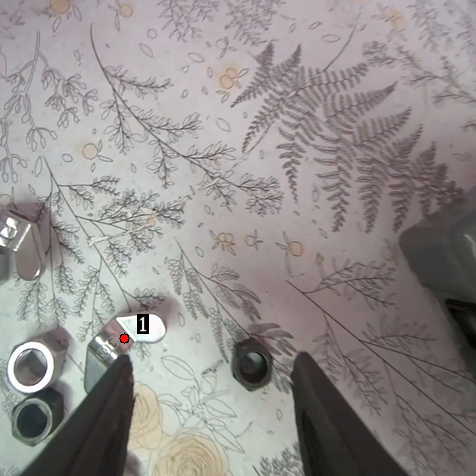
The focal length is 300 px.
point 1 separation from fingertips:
7.7 centimeters.
